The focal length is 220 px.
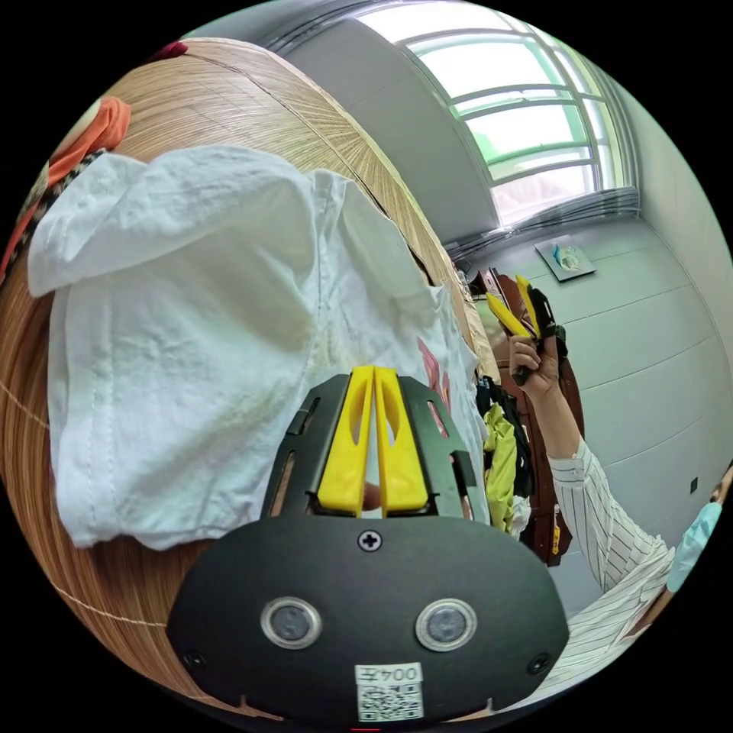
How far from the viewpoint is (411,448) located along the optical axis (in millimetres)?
77

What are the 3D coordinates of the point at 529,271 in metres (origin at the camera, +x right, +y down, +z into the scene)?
(1.850, -1.165, 1.894)

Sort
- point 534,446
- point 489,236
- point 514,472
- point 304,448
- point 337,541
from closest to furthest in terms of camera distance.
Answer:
point 337,541 → point 304,448 → point 514,472 → point 534,446 → point 489,236

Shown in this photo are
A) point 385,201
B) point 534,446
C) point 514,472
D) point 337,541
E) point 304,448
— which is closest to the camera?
point 337,541

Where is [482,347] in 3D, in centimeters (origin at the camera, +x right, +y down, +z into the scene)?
(87.1, -19.8, 149.7)

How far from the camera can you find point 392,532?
0.155ft

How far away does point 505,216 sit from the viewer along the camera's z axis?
1.875m

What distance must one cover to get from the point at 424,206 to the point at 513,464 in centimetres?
242.9

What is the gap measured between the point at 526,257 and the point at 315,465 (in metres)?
3.029

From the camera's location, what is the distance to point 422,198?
1.753 meters

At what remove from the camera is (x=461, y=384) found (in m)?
0.527

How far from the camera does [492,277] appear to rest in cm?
198.0

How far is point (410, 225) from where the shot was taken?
630mm

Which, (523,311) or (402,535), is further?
(523,311)

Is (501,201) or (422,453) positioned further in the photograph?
(501,201)

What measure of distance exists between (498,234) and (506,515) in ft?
9.038

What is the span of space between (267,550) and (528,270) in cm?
290.9

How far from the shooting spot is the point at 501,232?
1.923 m

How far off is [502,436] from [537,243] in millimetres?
2595

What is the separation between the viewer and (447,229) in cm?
207.7

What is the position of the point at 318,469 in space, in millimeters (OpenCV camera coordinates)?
(-17, 33, 69)

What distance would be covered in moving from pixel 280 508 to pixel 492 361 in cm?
170.1

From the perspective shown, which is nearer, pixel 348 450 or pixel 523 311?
pixel 348 450
